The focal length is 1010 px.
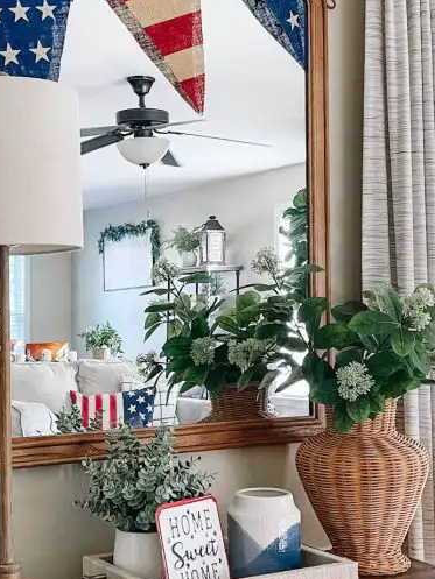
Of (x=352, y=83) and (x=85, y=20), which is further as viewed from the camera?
(x=352, y=83)

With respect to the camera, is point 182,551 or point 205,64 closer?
point 182,551

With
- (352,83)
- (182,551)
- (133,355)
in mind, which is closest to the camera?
(182,551)

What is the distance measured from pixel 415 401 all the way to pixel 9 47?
42.5 inches

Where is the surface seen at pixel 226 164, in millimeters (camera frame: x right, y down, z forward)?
(18, -245, 1972)

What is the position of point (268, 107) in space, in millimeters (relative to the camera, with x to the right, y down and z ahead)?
(103, -369, 2037)

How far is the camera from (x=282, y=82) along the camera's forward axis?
6.76 feet

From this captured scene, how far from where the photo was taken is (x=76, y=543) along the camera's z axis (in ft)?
5.91

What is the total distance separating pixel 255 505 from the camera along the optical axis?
1698 mm

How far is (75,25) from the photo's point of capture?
177cm

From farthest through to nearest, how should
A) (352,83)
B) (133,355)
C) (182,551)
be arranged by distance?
(352,83) → (133,355) → (182,551)

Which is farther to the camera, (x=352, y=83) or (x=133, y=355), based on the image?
(x=352, y=83)

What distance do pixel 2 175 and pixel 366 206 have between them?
95 cm

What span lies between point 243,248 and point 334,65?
494 millimetres

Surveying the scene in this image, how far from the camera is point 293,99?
2077 millimetres

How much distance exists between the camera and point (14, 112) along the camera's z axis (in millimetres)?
1383

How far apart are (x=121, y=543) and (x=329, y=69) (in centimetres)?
109

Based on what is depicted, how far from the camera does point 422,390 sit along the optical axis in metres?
2.12

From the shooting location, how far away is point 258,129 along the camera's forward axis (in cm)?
202

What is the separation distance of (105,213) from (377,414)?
2.00 ft

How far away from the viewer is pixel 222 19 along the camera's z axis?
77.1 inches

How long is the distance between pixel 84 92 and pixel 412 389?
80 centimetres

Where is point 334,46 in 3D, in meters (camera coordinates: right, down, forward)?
(0.25, -0.53, 2.18)
